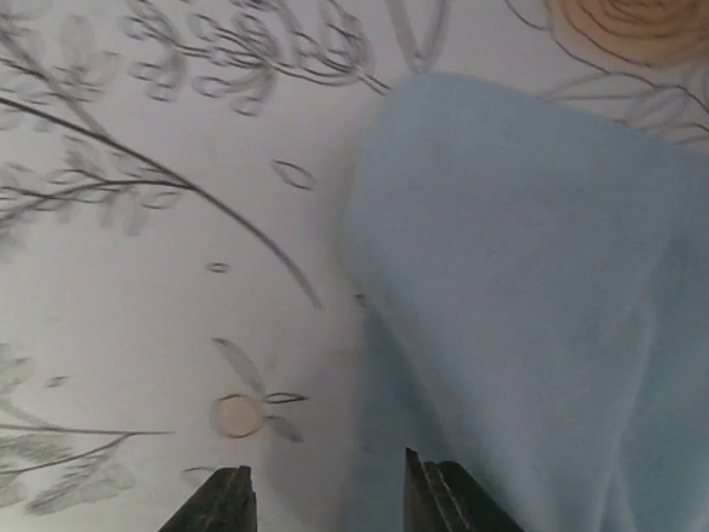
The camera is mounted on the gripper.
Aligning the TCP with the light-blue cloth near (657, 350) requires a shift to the right.
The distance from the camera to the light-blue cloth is 10.3 cm.
